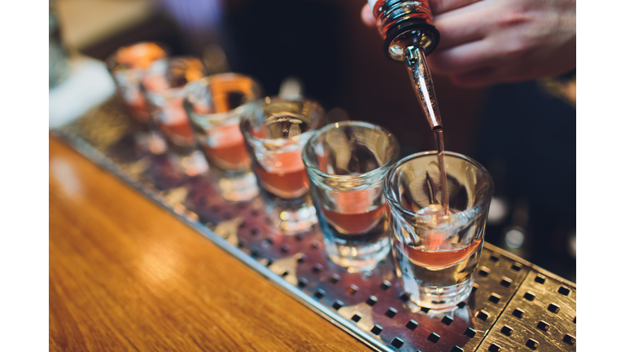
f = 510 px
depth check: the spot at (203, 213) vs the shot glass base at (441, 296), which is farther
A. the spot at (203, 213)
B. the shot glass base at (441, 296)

A

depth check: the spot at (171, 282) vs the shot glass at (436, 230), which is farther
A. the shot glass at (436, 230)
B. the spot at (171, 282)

B

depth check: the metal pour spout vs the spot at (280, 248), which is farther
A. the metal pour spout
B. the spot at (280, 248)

B

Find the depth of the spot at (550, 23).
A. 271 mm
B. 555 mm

A

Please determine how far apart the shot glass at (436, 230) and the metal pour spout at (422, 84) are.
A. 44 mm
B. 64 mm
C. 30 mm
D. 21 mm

B

